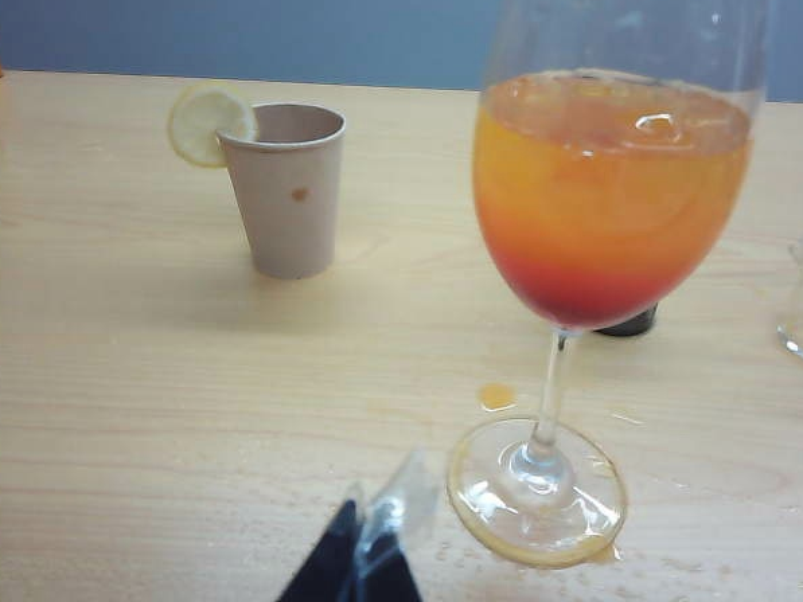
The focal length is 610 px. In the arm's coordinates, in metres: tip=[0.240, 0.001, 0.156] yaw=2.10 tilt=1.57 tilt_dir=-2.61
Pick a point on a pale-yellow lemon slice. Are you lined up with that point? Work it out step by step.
Pale-yellow lemon slice: at (210, 124)
Spot straight below the gripper: below the image
Error right in the image ≈ -0.111 m
Error up in the image ≈ 0.272 m
Image right, in the arm's axes = (cos(yaw), sin(yaw)) = (cos(2.10), sin(2.10)) = (-0.505, 0.863)
Image up, in the arm's axes = (-sin(yaw), cos(yaw)) = (-0.863, -0.505)
Move = error right × image right + error up × image up = -0.111 × (-0.505, 0.863) + 0.272 × (-0.863, -0.505) = (-0.179, -0.233) m
Goal = tip + move = (0.240, 0.001) + (-0.179, -0.233) = (0.061, -0.232) m
Length of the move = √((-0.179)² + (-0.233)²) = 0.294 m
Lined up (within 0.02 m)? 0.294 ≥ 0.02, so no
